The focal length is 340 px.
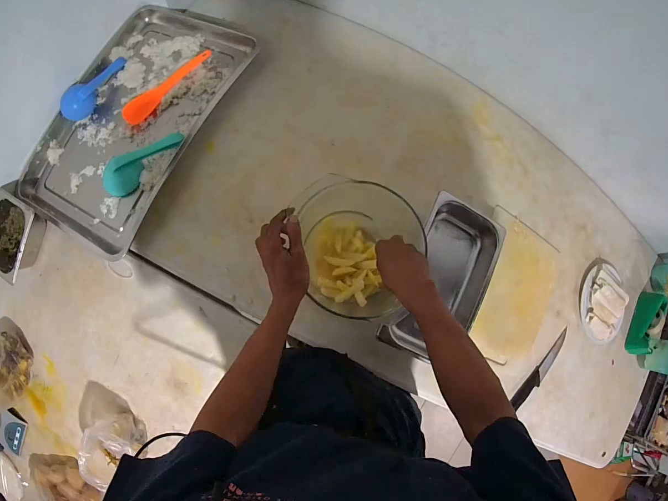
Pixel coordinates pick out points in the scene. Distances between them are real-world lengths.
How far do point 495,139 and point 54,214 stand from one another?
1070mm

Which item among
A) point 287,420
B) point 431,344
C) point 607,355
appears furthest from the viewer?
point 607,355

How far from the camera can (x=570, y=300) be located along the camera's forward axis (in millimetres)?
748

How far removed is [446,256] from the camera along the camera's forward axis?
2.341 ft

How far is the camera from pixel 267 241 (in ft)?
1.704

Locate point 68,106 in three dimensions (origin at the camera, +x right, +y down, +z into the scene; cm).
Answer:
(-61.0, -36.5, 57.1)

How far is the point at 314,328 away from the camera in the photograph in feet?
2.083

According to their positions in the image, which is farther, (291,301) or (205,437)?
(291,301)

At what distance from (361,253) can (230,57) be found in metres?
0.553

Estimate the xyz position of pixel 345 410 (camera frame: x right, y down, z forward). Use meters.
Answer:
(0.018, 0.221, 0.438)

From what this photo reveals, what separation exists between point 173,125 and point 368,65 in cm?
47.0

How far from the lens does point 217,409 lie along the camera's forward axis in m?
0.345

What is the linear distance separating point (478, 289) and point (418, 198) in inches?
9.31

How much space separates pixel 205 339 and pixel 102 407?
32.4 centimetres

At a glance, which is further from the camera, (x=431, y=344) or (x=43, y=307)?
(x=43, y=307)

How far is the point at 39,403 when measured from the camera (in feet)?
1.844

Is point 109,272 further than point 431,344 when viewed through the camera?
Yes

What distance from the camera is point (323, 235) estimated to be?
0.662m

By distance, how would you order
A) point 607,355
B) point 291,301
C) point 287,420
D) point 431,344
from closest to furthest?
point 287,420 → point 431,344 → point 291,301 → point 607,355

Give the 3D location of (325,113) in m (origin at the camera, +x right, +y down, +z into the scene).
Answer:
(-0.016, -0.308, 0.725)

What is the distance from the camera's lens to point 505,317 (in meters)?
0.723

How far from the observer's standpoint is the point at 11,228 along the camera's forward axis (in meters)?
0.560

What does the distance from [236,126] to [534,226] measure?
0.743 metres
